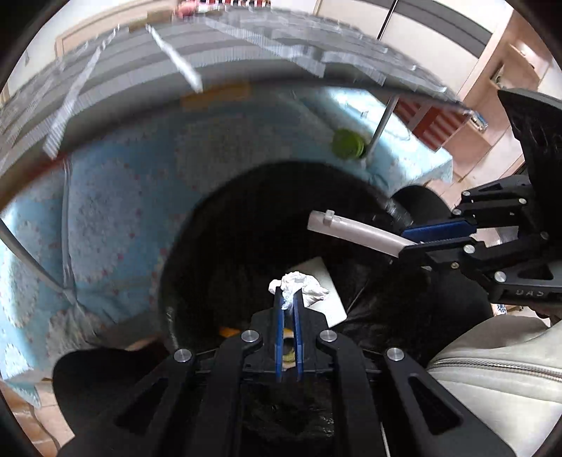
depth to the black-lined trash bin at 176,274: 12.7 centimeters
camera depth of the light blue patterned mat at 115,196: 28.4 centimeters
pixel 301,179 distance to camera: 19.5 centimeters
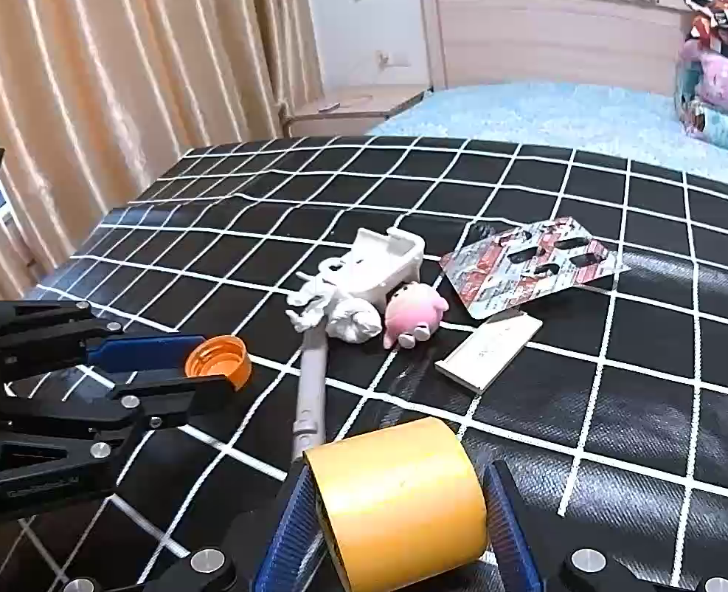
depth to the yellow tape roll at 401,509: 10.3 centimeters
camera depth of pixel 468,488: 10.6 centimeters
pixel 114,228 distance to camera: 44.7 centimeters
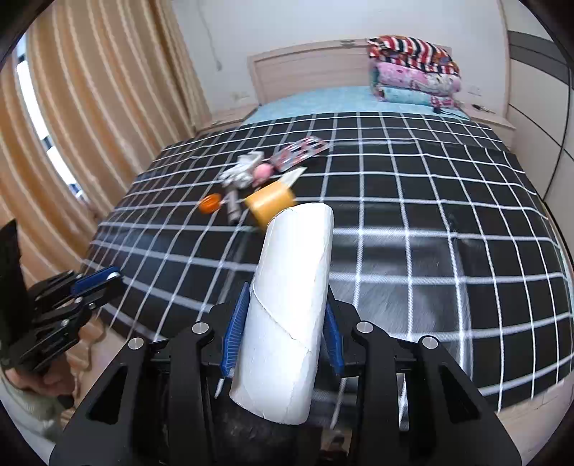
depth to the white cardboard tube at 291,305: 8.1 centimeters
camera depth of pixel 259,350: 7.9 centimeters
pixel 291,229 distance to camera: 10.1 centimeters
